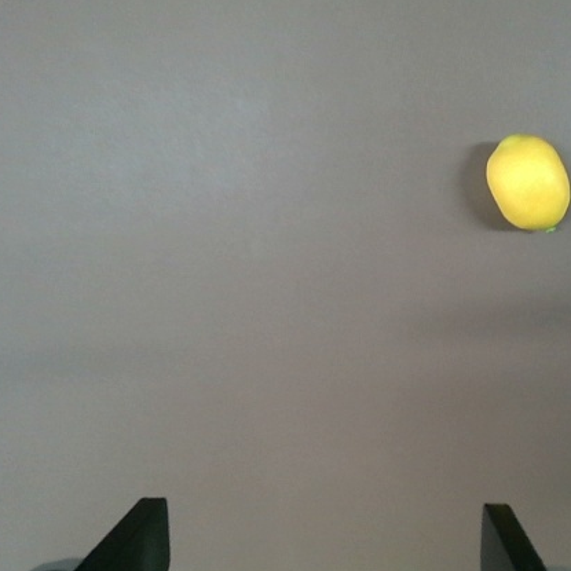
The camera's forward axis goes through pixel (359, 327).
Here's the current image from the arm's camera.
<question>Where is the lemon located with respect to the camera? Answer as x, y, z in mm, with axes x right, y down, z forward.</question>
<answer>[138, -123, 435]</answer>
